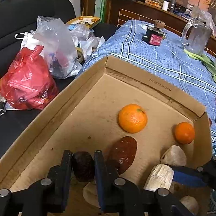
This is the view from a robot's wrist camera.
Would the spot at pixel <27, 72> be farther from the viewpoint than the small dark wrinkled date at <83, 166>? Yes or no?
yes
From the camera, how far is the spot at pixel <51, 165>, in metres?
0.128 metres
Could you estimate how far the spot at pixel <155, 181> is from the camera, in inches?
4.7 inches
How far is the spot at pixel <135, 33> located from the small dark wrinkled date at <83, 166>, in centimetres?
48.3 centimetres
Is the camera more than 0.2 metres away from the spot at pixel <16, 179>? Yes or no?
no
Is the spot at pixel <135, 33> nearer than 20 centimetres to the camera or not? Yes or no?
no
